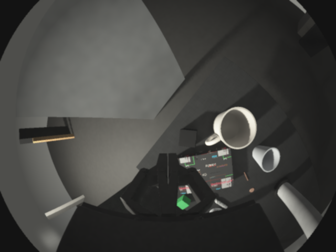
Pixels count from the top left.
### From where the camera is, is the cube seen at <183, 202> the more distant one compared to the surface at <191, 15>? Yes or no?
no

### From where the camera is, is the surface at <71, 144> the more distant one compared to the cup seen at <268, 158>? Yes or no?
yes

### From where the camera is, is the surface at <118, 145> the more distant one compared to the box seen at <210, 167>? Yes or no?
yes

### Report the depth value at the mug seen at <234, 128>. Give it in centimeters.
about 29.3 cm

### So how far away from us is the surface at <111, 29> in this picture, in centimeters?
about 24.2 cm

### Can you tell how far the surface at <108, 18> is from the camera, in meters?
about 0.197 m

